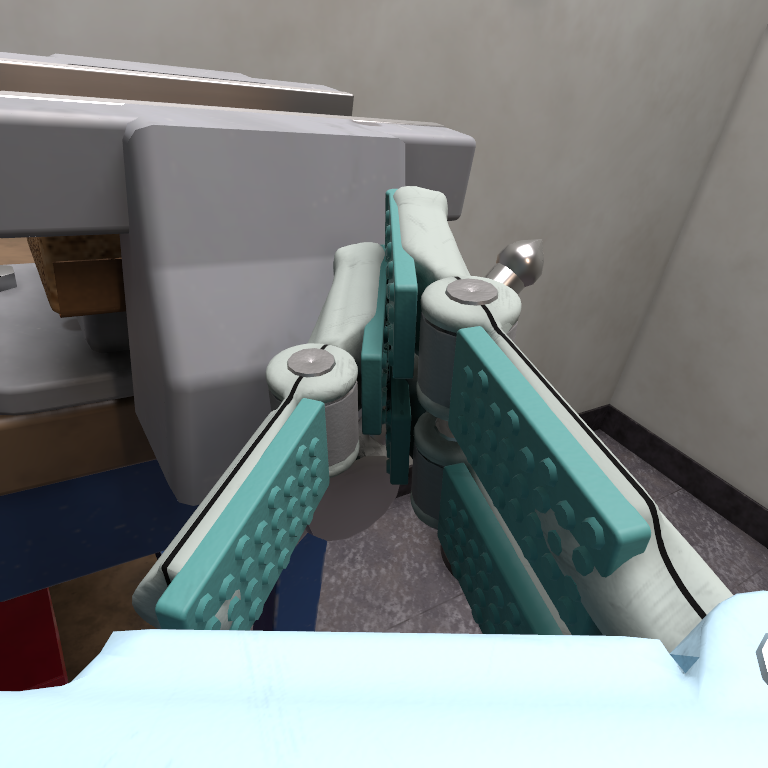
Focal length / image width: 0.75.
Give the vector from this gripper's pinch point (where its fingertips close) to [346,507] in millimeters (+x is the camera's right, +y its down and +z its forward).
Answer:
(-10, 48, 21)

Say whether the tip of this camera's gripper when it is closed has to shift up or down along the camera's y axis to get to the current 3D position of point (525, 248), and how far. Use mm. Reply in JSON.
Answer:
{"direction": "up", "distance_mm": 19}

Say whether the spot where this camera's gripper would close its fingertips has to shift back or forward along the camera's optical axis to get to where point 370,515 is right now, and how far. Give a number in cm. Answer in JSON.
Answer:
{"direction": "forward", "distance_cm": 2.8}

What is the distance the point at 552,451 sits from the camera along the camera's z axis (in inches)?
2.39

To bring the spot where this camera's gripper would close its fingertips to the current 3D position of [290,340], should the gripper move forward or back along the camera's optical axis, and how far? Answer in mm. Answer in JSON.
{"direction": "forward", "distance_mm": 27}

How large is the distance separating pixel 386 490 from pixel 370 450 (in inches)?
0.58

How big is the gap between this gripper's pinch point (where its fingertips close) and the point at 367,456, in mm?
38

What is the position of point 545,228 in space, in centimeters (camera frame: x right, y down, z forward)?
(36.9, -35.5, 133.4)

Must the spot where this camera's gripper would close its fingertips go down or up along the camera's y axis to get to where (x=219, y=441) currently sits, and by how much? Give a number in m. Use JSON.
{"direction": "down", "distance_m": 0.032}

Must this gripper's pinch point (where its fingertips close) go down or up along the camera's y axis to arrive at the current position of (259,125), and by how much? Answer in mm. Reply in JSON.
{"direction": "up", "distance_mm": 49}

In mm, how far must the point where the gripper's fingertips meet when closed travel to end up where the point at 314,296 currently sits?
37

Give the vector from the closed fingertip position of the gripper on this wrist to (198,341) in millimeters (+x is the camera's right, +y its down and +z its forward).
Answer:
(-46, 6, 14)

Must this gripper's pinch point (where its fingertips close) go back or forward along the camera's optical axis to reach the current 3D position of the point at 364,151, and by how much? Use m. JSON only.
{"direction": "forward", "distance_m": 0.030}

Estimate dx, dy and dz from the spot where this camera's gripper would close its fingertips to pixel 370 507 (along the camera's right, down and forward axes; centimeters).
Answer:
(-0.4, 4.9, 2.6)

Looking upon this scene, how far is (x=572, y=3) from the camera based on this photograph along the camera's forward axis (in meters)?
1.062

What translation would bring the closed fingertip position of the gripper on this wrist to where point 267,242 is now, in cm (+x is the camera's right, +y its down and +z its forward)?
(-3.1, -2.0, 2.1)

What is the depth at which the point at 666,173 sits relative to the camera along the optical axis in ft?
4.836

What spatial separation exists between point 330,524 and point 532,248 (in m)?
0.088

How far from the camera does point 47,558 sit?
33.7 centimetres
